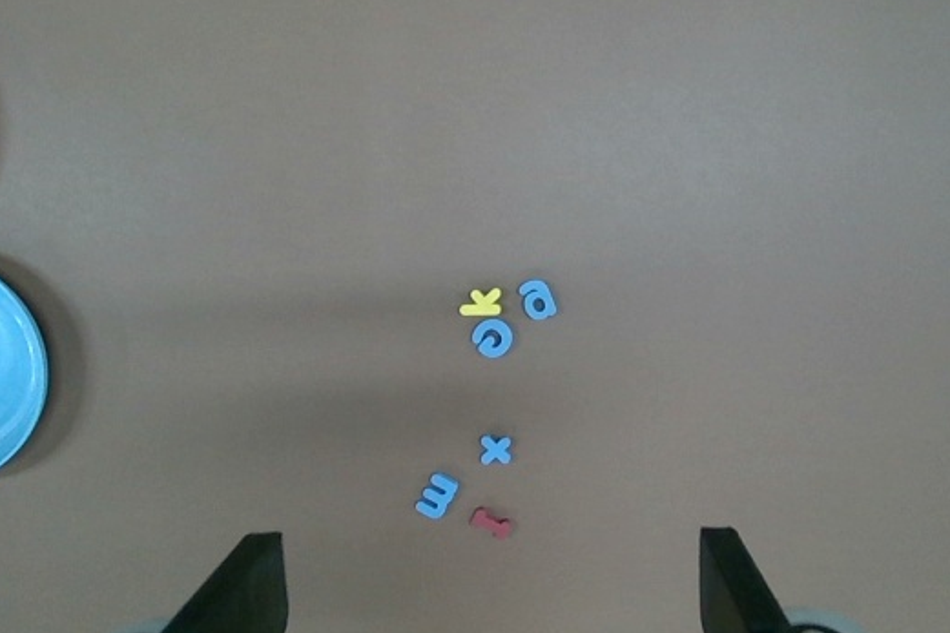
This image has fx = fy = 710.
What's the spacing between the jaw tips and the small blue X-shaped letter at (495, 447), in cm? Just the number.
43.4
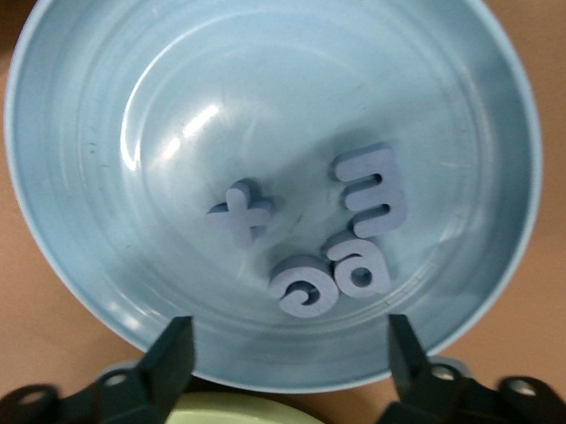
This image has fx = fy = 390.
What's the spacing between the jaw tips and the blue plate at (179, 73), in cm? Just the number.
11.4
